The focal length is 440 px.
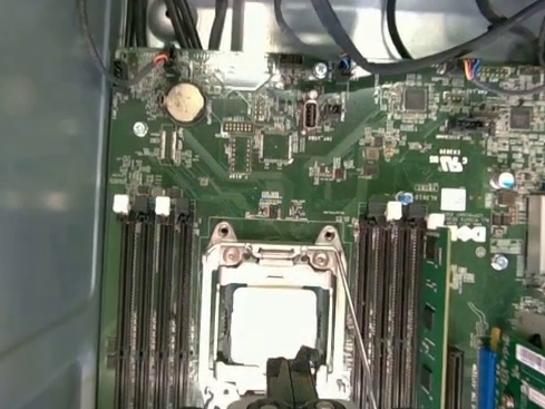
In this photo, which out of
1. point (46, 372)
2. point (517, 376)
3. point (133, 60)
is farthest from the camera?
point (133, 60)

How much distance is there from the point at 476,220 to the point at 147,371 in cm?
19.4

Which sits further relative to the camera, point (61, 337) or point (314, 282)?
point (314, 282)

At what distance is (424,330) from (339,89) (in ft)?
0.438

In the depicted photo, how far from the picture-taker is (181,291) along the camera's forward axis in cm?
23.1

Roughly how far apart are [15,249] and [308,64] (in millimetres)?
167

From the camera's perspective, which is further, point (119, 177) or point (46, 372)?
point (119, 177)

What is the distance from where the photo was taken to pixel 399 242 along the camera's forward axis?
0.234 meters

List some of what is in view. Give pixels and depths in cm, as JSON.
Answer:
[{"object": "cpu", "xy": [269, 323], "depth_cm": 22.8}]

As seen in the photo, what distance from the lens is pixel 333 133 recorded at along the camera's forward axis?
23.9 cm

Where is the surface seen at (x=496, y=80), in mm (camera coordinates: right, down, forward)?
(123, -68, 242)

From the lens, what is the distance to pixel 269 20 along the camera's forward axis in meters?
0.251

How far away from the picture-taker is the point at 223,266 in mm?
228

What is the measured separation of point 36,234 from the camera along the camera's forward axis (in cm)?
16.5

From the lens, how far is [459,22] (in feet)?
0.835

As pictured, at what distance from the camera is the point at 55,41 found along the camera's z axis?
0.174 m

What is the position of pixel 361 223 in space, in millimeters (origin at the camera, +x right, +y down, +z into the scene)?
(47, 10, 236)

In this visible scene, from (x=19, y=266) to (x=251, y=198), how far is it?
0.117 meters
